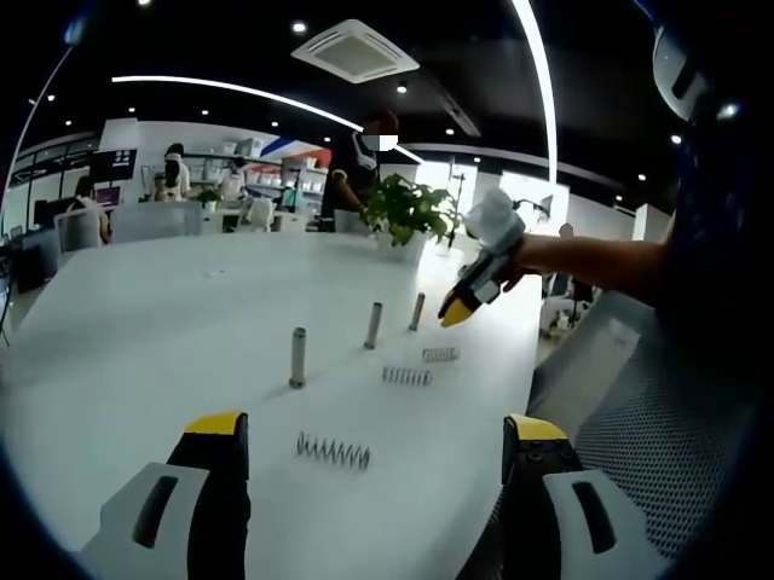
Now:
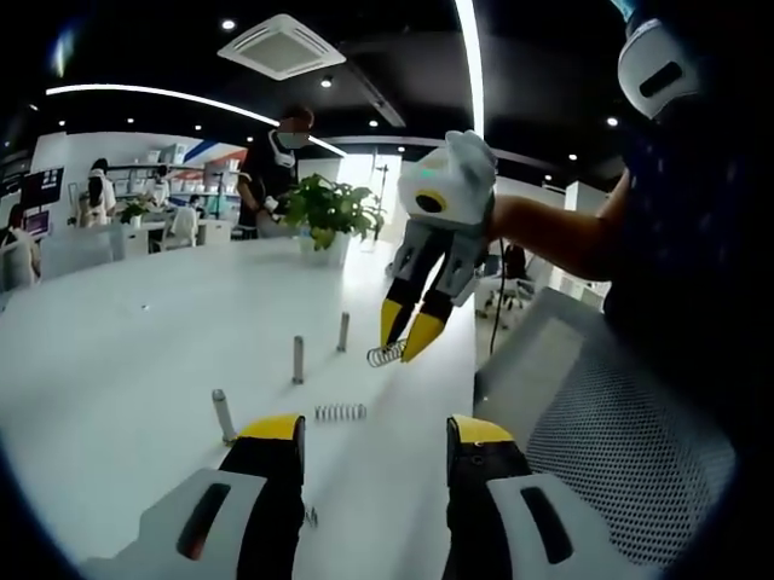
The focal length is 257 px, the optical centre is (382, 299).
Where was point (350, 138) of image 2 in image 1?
[426, 145]
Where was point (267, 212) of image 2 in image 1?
[346, 207]
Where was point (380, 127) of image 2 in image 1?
[456, 136]
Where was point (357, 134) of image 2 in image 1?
[433, 142]
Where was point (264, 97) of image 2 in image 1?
[340, 99]
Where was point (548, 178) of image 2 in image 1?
[619, 198]
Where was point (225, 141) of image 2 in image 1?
[302, 140]
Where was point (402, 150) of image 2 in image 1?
[477, 161]
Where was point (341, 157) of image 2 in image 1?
[418, 164]
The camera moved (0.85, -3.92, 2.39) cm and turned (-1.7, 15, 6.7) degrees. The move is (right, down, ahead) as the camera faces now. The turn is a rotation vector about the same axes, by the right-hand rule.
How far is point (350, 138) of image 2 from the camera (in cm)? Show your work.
In image 1: (426, 145)
Lens distortion: too large to triangulate
Estimated depth ≈ 449.9 cm
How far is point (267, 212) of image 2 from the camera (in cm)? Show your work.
In image 1: (346, 207)
Lens distortion: too large to triangulate
Estimated depth ≈ 128.6 cm
